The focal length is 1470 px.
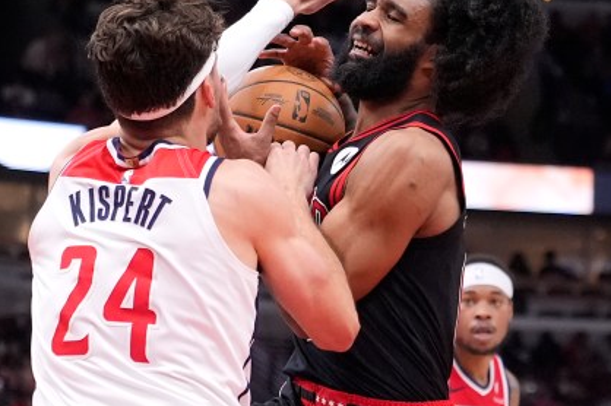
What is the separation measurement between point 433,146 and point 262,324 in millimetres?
14458

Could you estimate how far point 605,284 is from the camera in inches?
899

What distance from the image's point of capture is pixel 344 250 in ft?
12.9

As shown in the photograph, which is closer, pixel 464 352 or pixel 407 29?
pixel 407 29

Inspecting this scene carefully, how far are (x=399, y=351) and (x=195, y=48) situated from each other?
120 centimetres

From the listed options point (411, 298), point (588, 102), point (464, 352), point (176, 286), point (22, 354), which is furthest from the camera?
point (588, 102)

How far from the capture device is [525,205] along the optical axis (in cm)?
2249

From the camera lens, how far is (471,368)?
24.8ft

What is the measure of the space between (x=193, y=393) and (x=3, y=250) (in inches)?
705

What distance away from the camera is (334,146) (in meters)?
4.39

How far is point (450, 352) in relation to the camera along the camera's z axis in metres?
4.21

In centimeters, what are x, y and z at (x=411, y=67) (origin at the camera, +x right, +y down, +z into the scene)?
(30, -39, 423)

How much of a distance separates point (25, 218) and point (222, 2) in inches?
764

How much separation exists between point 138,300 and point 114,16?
646 mm

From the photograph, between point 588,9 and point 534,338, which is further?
point 588,9

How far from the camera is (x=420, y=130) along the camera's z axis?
13.3ft

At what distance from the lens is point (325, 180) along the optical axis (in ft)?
13.7

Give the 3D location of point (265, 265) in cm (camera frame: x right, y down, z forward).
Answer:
(-9, 14, 334)

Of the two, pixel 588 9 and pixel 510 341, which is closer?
pixel 510 341

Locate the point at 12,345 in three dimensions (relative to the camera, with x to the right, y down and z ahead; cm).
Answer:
(-363, 177, 1823)

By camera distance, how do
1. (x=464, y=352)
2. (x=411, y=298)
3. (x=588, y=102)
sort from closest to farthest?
(x=411, y=298)
(x=464, y=352)
(x=588, y=102)

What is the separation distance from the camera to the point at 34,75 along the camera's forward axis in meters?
21.8

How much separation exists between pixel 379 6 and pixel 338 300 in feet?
4.01
